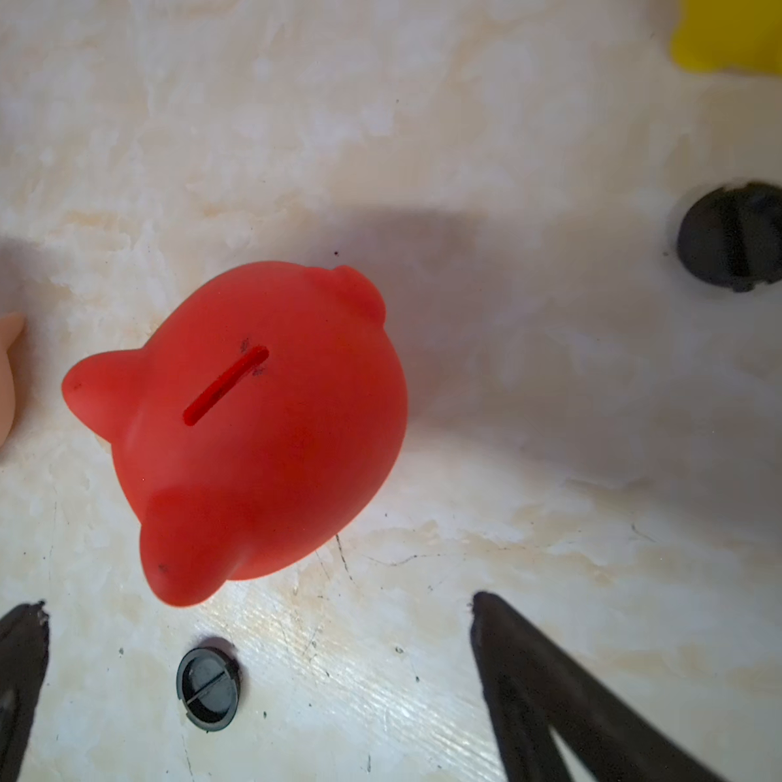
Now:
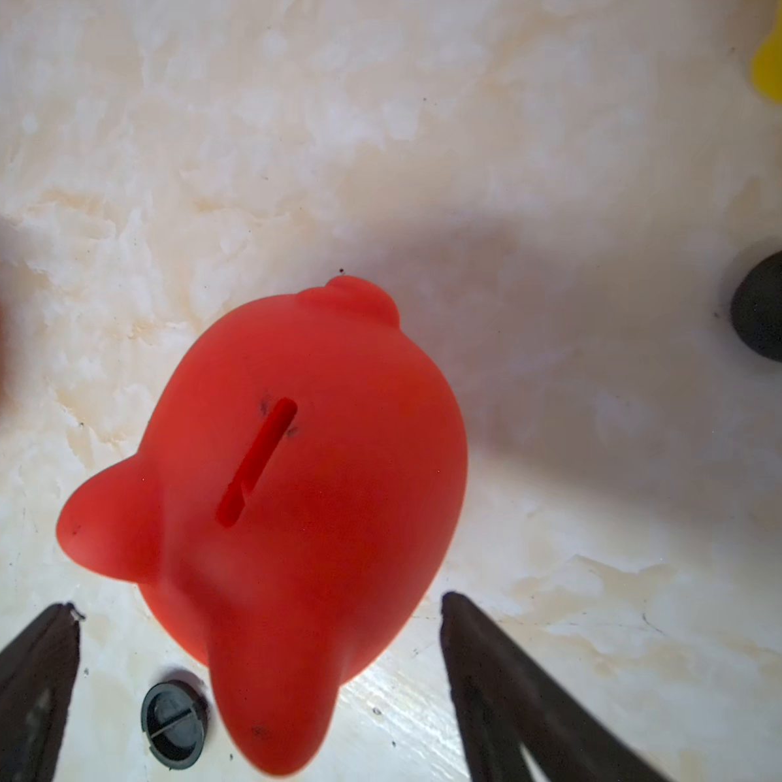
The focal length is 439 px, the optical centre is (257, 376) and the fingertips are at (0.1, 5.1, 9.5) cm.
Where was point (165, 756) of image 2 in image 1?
[201, 719]
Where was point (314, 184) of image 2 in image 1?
[307, 181]
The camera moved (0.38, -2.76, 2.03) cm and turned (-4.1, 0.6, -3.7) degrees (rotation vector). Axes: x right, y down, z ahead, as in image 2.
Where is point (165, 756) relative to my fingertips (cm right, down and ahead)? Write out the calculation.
In image 1: (201, 719)
Lens distortion: small
Corrected for the turn = (201, 719) rotated by (4.1, -0.6, 3.7) degrees = (179, 667)
Parallax in y = 667 - 756 = -89 px
Pixels from centre = 667 - 376 = 291 px
Depth = (focal length * move down - pixels from centre * move ahead) / parallax = (439 * (-2.76) - 291 * 2.03) / (-89) = (-1211.64 - 590.73) / (-89) = -1802.37 / (-89) = 20.3 cm
Right of the camera ~ -4.2 cm
Down from the camera ~ 16.4 cm
Offset = (right, down, depth) - fingertips = (-4.2, 16.4, 20.3) - (0.1, 5.1, 9.5) = (-4.3, 11.3, 10.8) cm
Between the fingers? no
